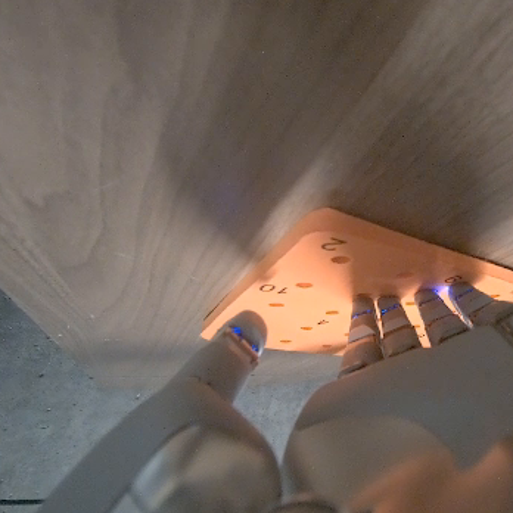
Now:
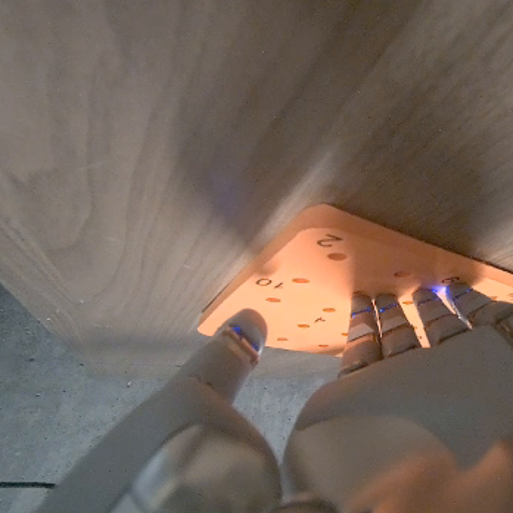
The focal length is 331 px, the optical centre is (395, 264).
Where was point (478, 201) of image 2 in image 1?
[477, 203]
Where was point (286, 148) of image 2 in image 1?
[290, 161]
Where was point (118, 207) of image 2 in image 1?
[129, 224]
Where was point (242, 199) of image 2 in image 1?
[248, 212]
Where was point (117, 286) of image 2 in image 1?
[127, 300]
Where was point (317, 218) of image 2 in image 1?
[321, 222]
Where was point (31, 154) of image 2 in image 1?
[46, 178]
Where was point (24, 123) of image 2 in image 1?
[39, 149]
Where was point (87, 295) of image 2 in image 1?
[98, 310]
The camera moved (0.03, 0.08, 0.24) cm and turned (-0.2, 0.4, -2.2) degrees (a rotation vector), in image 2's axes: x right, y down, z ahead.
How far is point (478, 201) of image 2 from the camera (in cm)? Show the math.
Same point in image 1: (477, 203)
Lens distortion: small, but non-square pixels can throw off triangulation
Depth ~ 8.8 cm
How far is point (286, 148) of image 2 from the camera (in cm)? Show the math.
Same point in image 1: (290, 161)
Lens distortion: small, but non-square pixels can throw off triangulation
Depth ~ 7.2 cm
